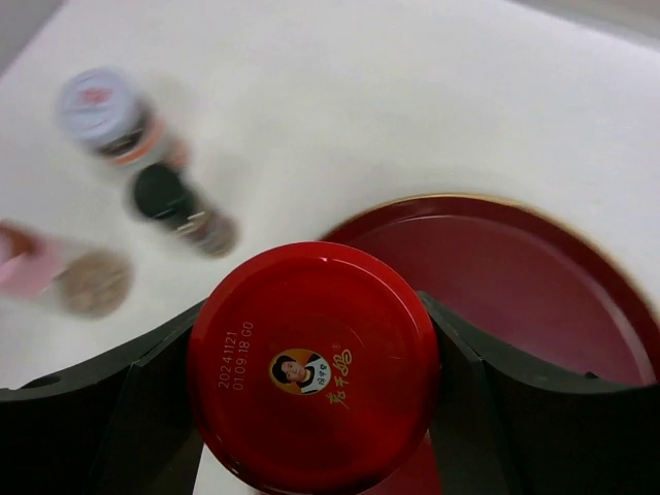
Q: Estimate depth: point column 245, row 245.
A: 35.3cm
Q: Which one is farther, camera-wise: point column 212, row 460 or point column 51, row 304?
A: Point column 51, row 304
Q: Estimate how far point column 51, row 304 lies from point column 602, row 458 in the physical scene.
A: 43.2cm
